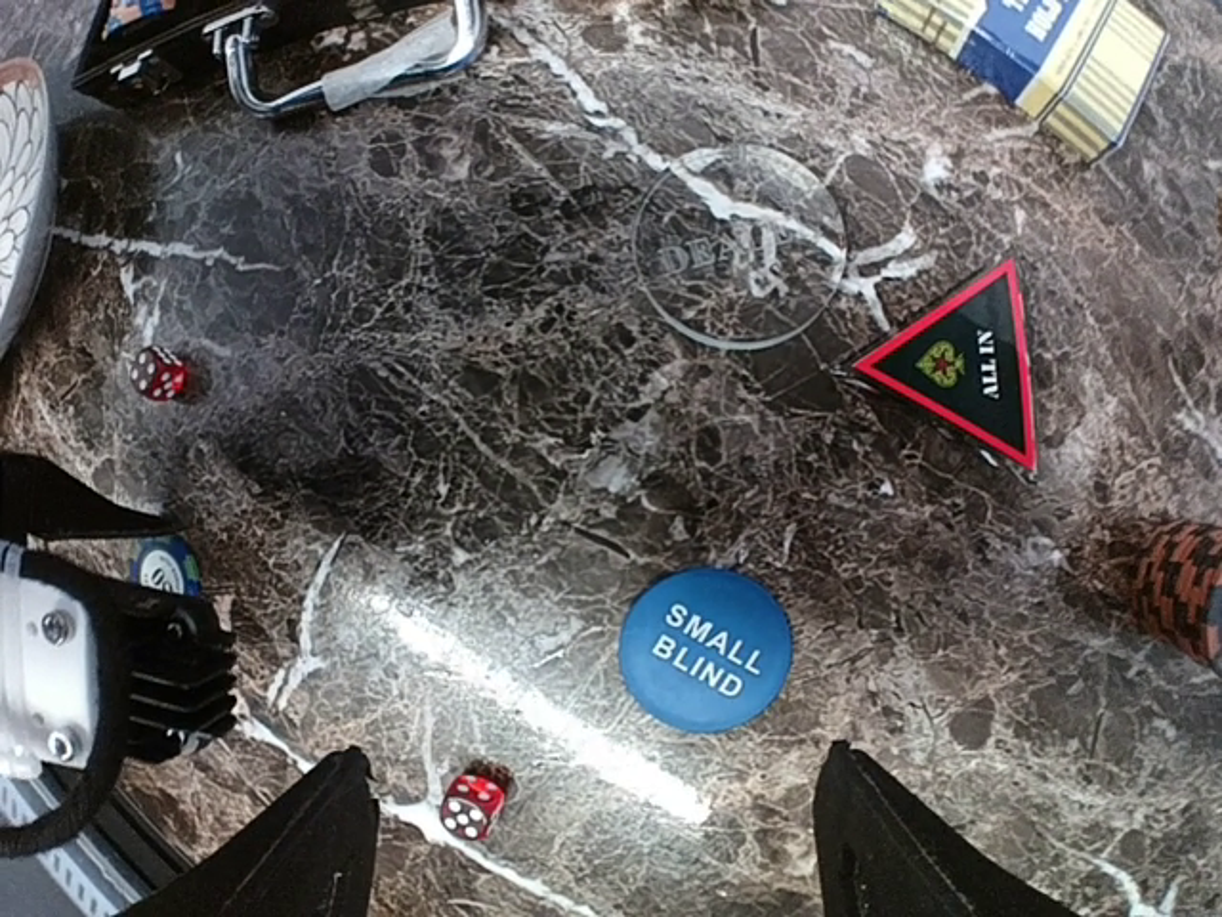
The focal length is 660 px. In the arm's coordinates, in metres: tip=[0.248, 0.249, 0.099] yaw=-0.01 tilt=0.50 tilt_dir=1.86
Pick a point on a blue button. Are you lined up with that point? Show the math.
Blue button: pixel (707, 640)
Where the gripper would land: (645, 653)
Error right in the picture ~ 0.018 m
Error up in the picture ~ 0.004 m
Picture right, in the arm's axes = (cos(yaw), sin(yaw)) = (cos(-0.01), sin(-0.01)) = (1.000, -0.010)
Picture up, in the arm's axes = (-sin(yaw), cos(yaw)) = (0.010, 1.000)
Move = error right * picture right + error up * picture up = 0.018 * (1.000, -0.010) + 0.004 * (0.010, 1.000) = (0.018, 0.004) m
Target = tip + move = (0.248, 0.249) + (0.018, 0.004) = (0.266, 0.253) m
Length of the move = sqrt(0.018**2 + 0.004**2) = 0.018 m
Lined up (within 0.02 m)? 0.018 < 0.02, so yes
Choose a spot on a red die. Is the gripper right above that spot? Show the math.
Red die: pixel (159, 373)
Where the gripper would land: (645, 653)
Error right in the picture ~ -0.171 m
Error up in the picture ~ 0.087 m
Picture right, in the arm's axes = (cos(yaw), sin(yaw)) = (cos(-0.01), sin(-0.01)) = (1.000, -0.010)
Picture up, in the arm's axes = (-sin(yaw), cos(yaw)) = (0.010, 1.000)
Move = error right * picture right + error up * picture up = -0.171 * (1.000, -0.010) + 0.087 * (0.010, 1.000) = (-0.170, 0.089) m
Target = tip + move = (0.248, 0.249) + (-0.170, 0.089) = (0.078, 0.338) m
Length of the move = sqrt((-0.170)**2 + 0.089**2) = 0.192 m
Lined up (within 0.02 m)? 0.192 >= 0.02, so no
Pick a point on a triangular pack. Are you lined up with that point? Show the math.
Triangular pack: pixel (961, 362)
Where the gripper would land: (645, 653)
Error right in the picture ~ 0.089 m
Error up in the picture ~ 0.080 m
Picture right, in the arm's axes = (cos(yaw), sin(yaw)) = (cos(-0.01), sin(-0.01)) = (1.000, -0.010)
Picture up, in the arm's axes = (-sin(yaw), cos(yaw)) = (0.010, 1.000)
Move = error right * picture right + error up * picture up = 0.089 * (1.000, -0.010) + 0.080 * (0.010, 1.000) = (0.090, 0.079) m
Target = tip + move = (0.248, 0.249) + (0.090, 0.079) = (0.338, 0.328) m
Length of the move = sqrt(0.090**2 + 0.079**2) = 0.120 m
Lined up (within 0.02 m)? 0.120 >= 0.02, so no
